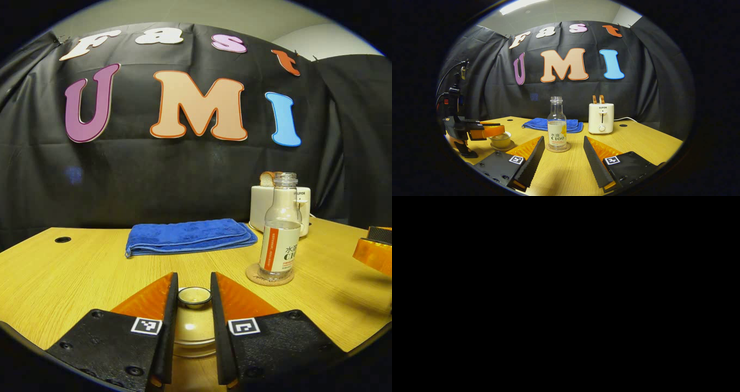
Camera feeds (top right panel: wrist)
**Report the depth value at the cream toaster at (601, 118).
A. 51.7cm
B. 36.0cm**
B

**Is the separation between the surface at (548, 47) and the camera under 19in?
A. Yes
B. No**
B

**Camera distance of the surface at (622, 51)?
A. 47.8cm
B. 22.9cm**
A

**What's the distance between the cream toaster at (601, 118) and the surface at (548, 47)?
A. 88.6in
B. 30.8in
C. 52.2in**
B

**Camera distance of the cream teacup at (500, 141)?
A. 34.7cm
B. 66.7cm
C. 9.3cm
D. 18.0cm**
D

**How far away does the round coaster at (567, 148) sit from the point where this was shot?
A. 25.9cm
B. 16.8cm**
A

